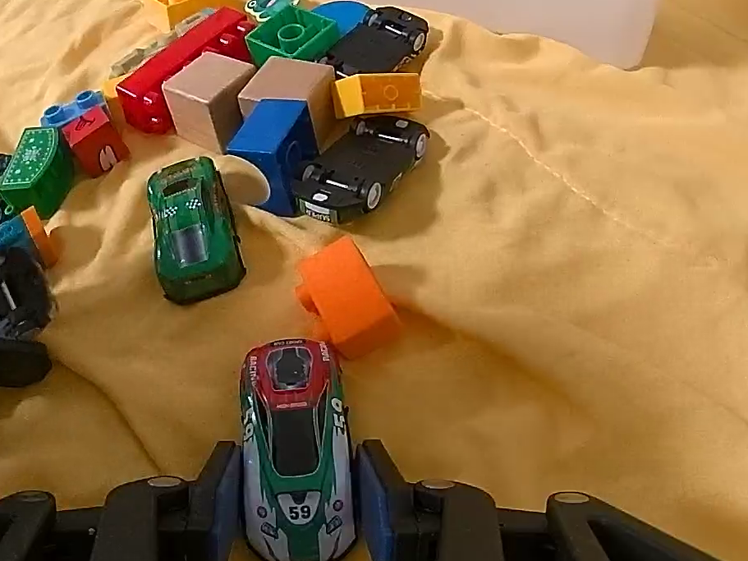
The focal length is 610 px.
- Which way should I push the green car to get it closer to the orange brick at (347, 297): right or left, from the camera's view? Answer in JSON.
- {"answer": "right"}
- Suppose a tracker confused the two and placed the green car at the orange brick at (347, 297)'s location. In the image, is its error toward the right or left? Answer in JSON.
- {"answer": "right"}
- Is there more horizontal room between the yellow cloth at (635, 256) and the left edge of the photo than between it and the right edge? Answer in JSON.
- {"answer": "yes"}
